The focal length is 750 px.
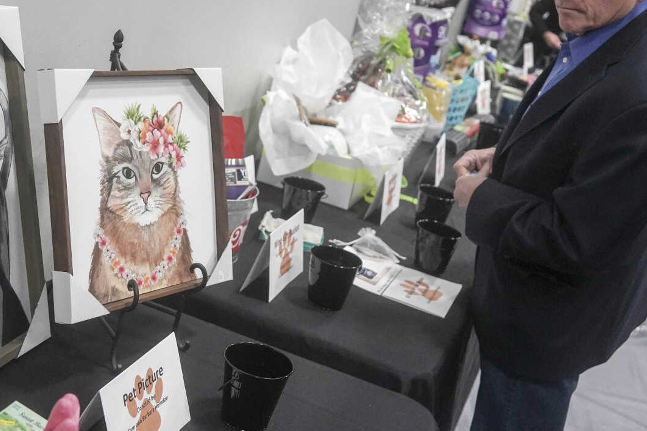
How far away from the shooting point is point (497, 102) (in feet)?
11.7

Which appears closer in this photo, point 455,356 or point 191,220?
point 191,220

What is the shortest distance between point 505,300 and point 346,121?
0.79 meters

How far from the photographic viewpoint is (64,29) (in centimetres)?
115

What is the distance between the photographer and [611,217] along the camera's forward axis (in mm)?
1188

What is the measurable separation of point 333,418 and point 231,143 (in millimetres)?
727

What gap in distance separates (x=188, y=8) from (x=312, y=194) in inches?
18.8

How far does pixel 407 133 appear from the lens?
2199 mm

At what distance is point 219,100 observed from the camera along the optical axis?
3.84ft

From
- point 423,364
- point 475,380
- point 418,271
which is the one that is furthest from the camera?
point 475,380

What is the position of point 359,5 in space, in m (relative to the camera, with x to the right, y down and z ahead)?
(0.12, -0.72, 2.58)

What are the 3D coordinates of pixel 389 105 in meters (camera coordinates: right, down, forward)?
(0.18, -0.30, 2.07)

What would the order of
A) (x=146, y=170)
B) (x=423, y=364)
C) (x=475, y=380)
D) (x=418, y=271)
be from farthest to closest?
1. (x=475, y=380)
2. (x=418, y=271)
3. (x=423, y=364)
4. (x=146, y=170)

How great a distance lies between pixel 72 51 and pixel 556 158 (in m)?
0.81

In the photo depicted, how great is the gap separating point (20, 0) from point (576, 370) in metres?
1.13

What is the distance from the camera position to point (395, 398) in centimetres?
114

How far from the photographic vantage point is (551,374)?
140 centimetres

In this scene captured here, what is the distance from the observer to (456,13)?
4296 millimetres

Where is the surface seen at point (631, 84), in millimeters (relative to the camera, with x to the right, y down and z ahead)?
(471, -202, 1178)

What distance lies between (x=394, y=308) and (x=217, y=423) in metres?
0.55

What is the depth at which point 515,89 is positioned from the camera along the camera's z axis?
379 centimetres

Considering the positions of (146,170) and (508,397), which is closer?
(146,170)

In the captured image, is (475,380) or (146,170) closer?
(146,170)
